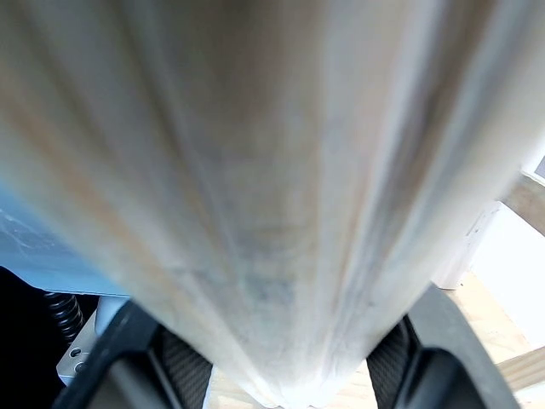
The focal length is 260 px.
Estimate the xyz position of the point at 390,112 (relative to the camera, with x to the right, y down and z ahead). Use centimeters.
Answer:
(1.6, -1.6, 3.9)

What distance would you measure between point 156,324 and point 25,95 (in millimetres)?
50

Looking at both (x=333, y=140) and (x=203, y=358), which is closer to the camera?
(x=333, y=140)

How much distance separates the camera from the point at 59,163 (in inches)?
1.95

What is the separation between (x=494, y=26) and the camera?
0.114 feet

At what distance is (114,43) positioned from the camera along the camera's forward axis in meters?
0.033

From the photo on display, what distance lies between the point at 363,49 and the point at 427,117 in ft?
0.048

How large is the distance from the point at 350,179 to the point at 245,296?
0.110 ft

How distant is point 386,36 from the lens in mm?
35

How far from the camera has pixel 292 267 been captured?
0.051 meters

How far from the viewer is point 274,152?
0.042 m

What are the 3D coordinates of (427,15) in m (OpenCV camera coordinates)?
(0.019, -0.027, 0.035)

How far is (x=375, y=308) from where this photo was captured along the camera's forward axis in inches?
2.34

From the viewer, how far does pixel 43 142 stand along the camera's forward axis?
4.9 cm

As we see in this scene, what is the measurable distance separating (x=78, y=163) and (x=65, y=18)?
2.2 cm

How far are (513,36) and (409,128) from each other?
0.71 inches

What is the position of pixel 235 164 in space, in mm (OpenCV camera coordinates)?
(-8, -9, 43)

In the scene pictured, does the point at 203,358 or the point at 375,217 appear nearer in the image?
the point at 375,217

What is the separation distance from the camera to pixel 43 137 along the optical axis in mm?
48

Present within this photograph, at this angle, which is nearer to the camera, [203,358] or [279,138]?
[279,138]

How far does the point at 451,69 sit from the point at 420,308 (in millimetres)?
46
